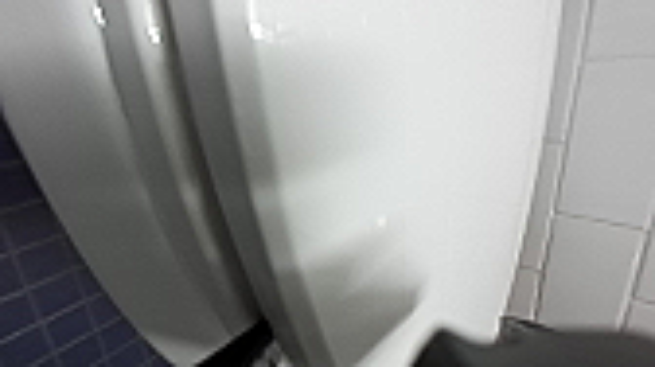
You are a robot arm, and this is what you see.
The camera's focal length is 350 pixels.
### Looking at this photo, what's the depth of the spot at (x=598, y=72)?
a) 115.2 cm
b) 32.5 cm
c) 61.1 cm
d) 17.2 cm
b)

### Is it the case that the spot at (x=72, y=333) is closer to the camera than the spot at (x=617, y=193)?
a) Yes
b) No
b)

### The spot at (x=547, y=189): more than 20 cm from the lens or not?
a) No
b) Yes
b)

### How much distance separates the camera from the spot at (x=625, y=103)?
a) 31.7 cm
b) 19.4 cm
a)

### What's the additional depth of the spot at (x=91, y=294) compared with the spot at (x=539, y=310)?
a) 4.8 cm
b) 9.4 cm
b)

### What's the length of the vector from the spot at (x=72, y=333) to the spot at (x=598, y=72)?
a) 70.8 cm
b) 133.4 cm
c) 251.7 cm
a)

